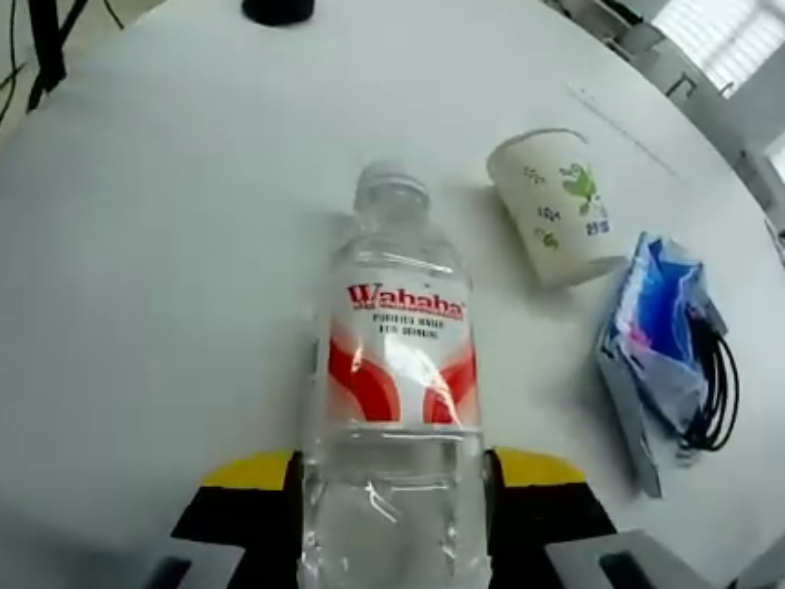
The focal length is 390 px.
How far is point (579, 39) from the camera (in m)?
0.682
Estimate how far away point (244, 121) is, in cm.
19.8
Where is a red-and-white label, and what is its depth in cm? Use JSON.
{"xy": [403, 366], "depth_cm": 10.4}
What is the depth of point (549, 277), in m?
0.202
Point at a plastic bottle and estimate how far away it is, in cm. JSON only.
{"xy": [394, 496], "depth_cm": 8.8}
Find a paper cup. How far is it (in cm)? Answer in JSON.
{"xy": [540, 171], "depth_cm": 19.5}
